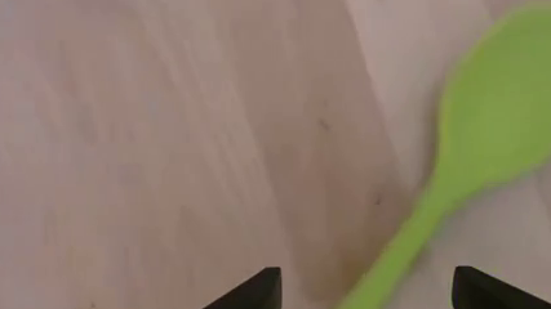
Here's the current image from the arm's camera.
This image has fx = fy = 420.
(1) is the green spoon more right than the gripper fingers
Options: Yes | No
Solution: Yes
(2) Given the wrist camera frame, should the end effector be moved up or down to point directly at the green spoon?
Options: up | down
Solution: up
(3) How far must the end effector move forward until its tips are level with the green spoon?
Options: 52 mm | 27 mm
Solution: 52 mm
